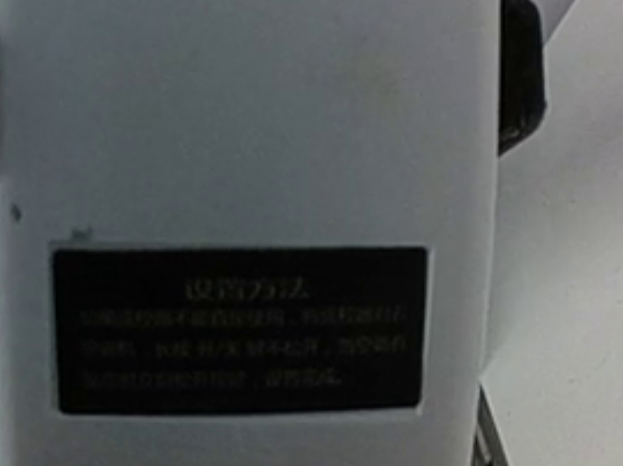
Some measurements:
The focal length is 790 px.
(1) Find the depth of the dark label at pixel (201, 331).
[A] 311 mm
[B] 155 mm
[C] 77 mm
Solution: C
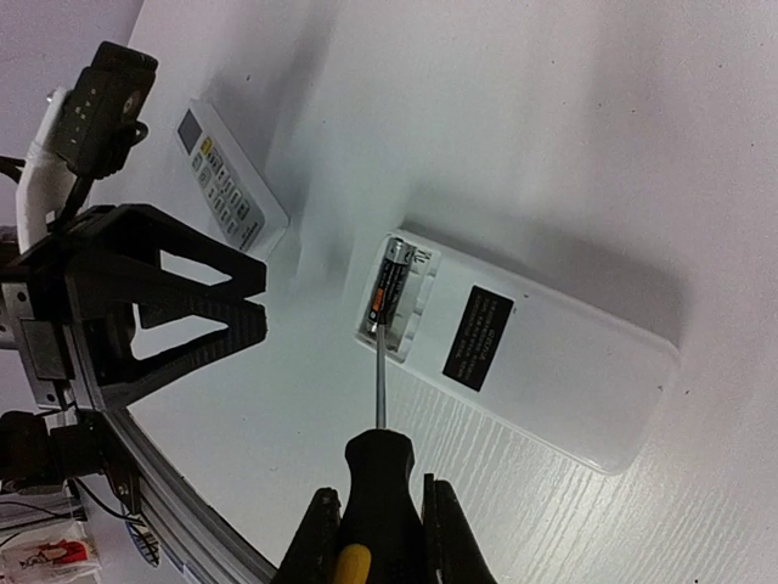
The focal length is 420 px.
(2) Find the depth of the label at pixel (488, 310).
[A] 151 mm
[B] 86 mm
[C] 471 mm
[D] 267 mm
Solution: A
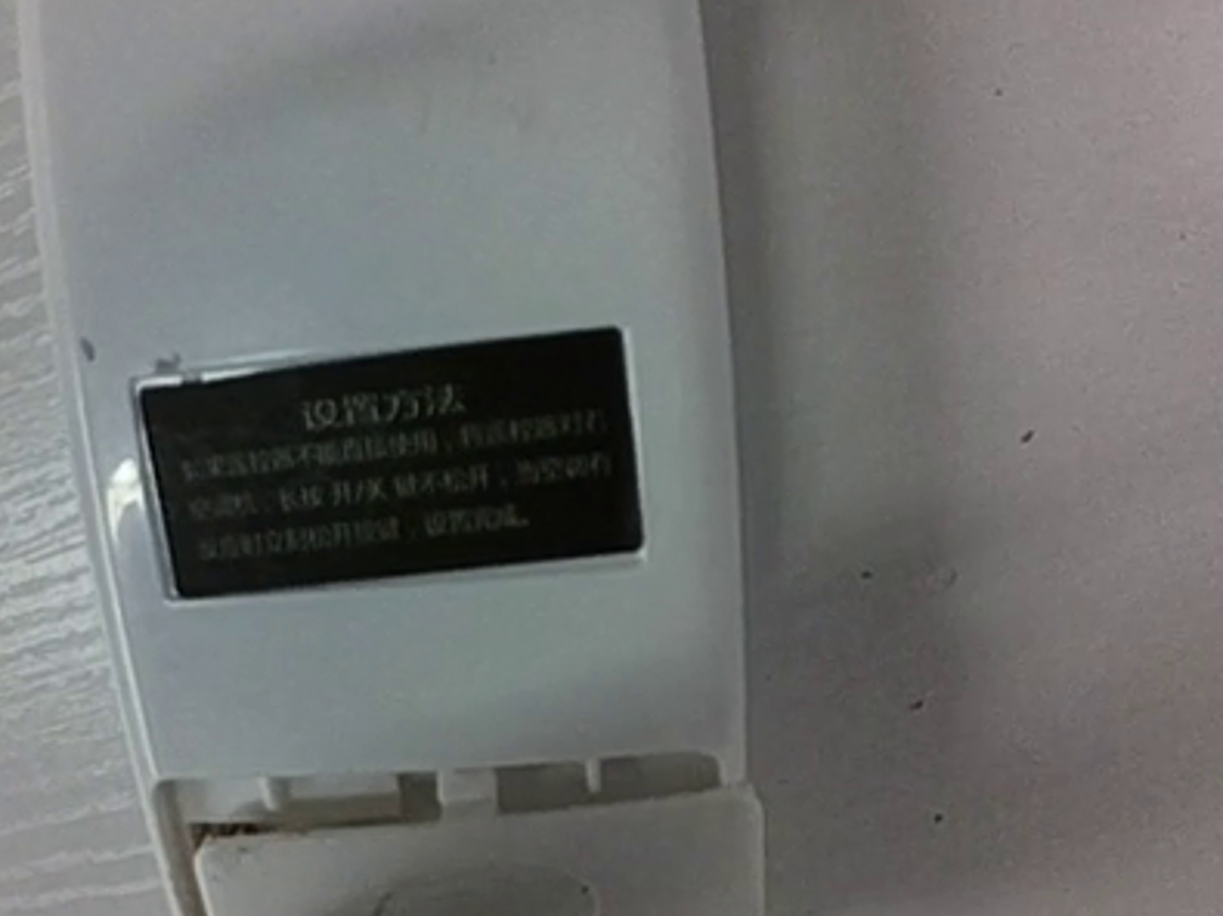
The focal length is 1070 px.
(3) Find the depth of the black label at pixel (487, 453).
[A] 78 mm
[B] 131 mm
[C] 46 mm
[D] 28 mm
Solution: A
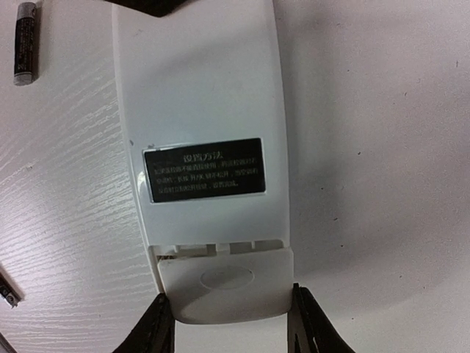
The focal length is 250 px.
(4) Find the depth of the black label at pixel (221, 168).
[A] 77 mm
[B] 46 mm
[C] 28 mm
Solution: A
